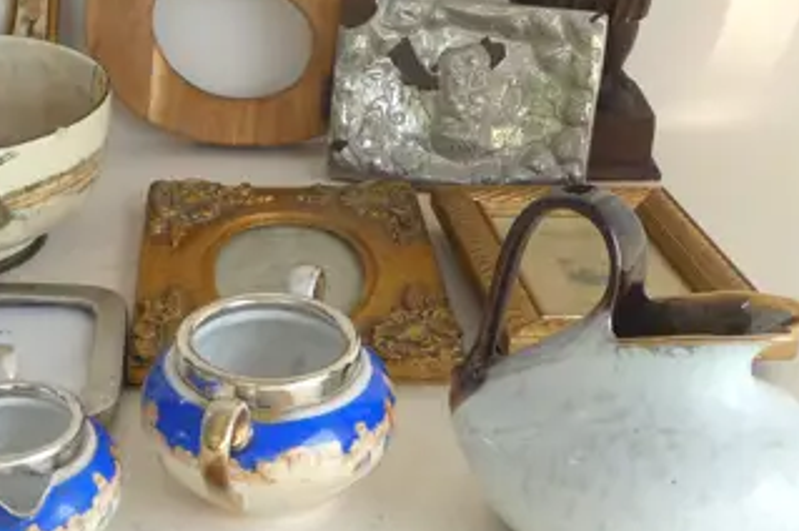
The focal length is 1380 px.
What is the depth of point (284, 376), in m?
0.577
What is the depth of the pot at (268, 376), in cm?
61.2
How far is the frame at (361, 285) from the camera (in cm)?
77.2
